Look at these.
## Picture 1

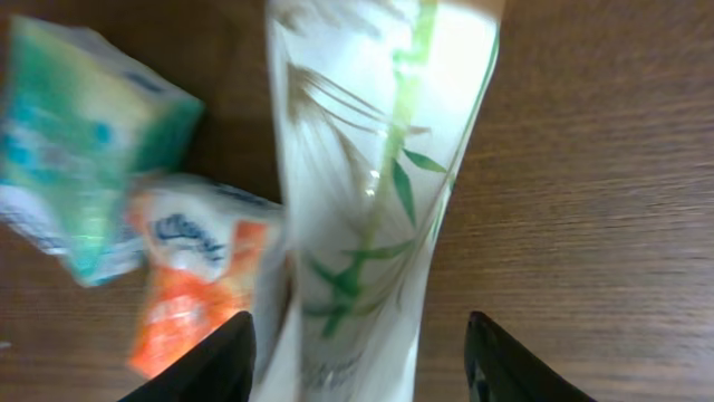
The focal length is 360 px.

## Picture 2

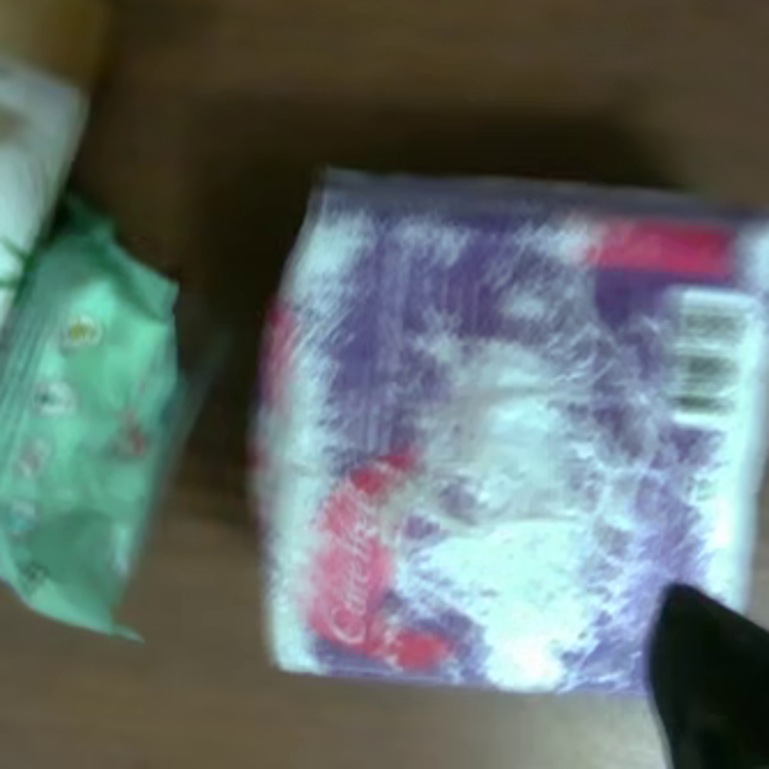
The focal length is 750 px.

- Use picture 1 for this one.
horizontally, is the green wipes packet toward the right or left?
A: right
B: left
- B
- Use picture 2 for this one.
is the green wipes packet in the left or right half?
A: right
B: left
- B
